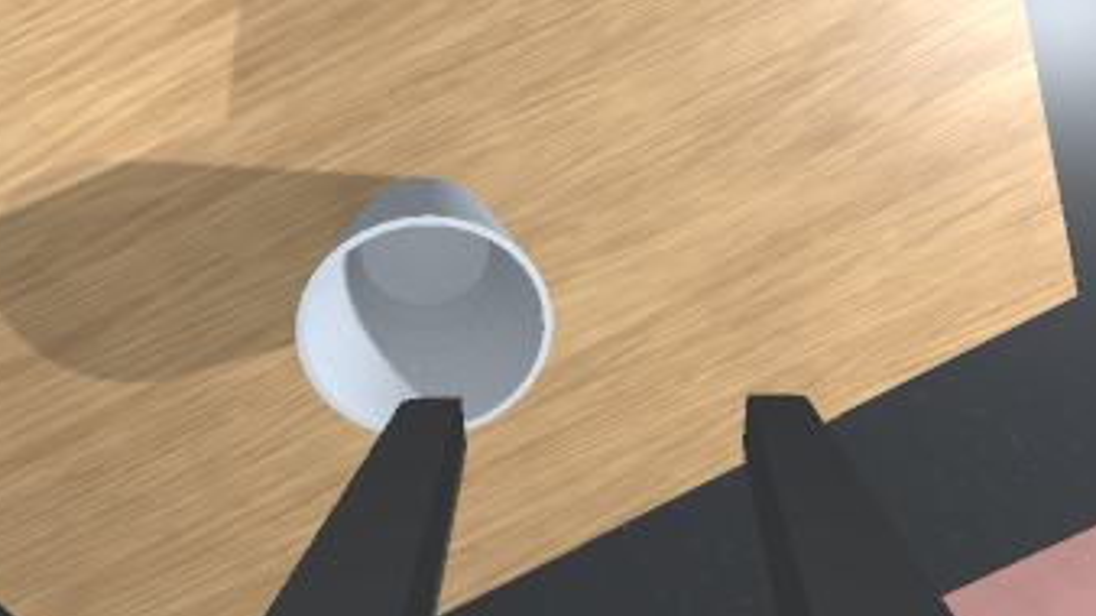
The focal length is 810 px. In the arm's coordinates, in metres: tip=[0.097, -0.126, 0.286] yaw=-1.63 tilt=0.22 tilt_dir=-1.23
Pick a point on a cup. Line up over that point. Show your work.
Cup: pixel (423, 309)
Where the gripper would land: (474, 58)
Gap right in the picture ≈ -0.029 m
Gap up in the picture ≈ -0.104 m
Picture right, in the arm's axes = (cos(yaw), sin(yaw)) = (cos(-1.63), sin(-1.63)) = (-0.059, -0.998)
Picture up, in the arm's axes = (-sin(yaw), cos(yaw)) = (0.998, -0.059)
Move = gap right * picture right + gap up * picture up = -0.029 * (-0.059, -0.998) + (-0.104) * (0.998, -0.059) = (-0.102, 0.035) m
Goal = tip + move = (0.097, -0.126) + (-0.102, 0.035) = (-0.005, -0.091) m
Distance to move = sqrt((-0.102)^2 + 0.035^2) = 0.108 m
Already lined up (within 0.02 m)? 0.108 >= 0.02, so no
